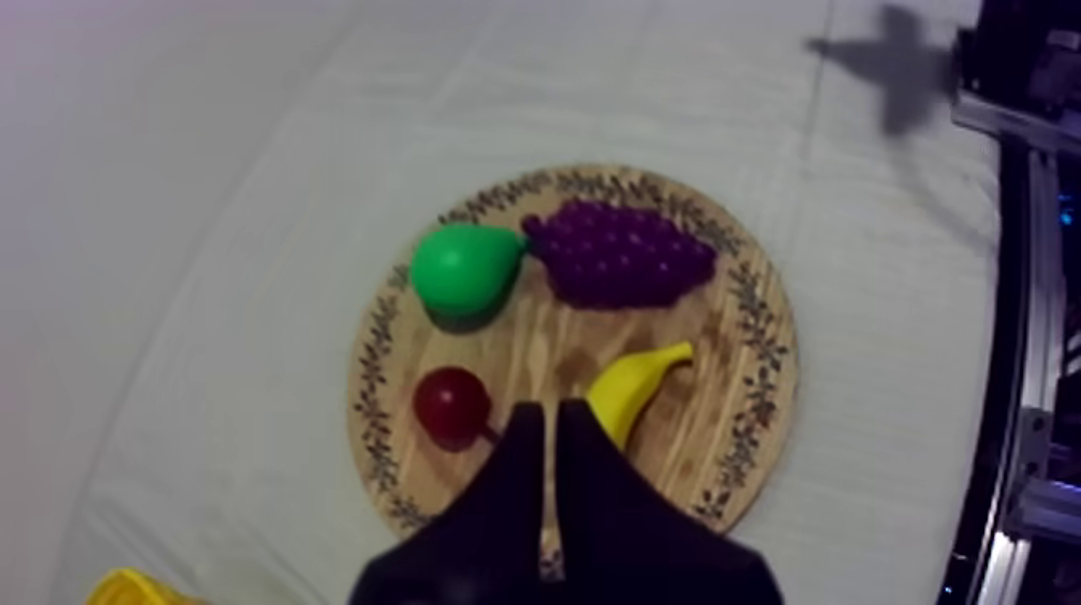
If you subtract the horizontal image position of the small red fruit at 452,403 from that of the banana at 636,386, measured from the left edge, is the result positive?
Yes
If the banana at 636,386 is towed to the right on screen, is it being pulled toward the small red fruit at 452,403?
No
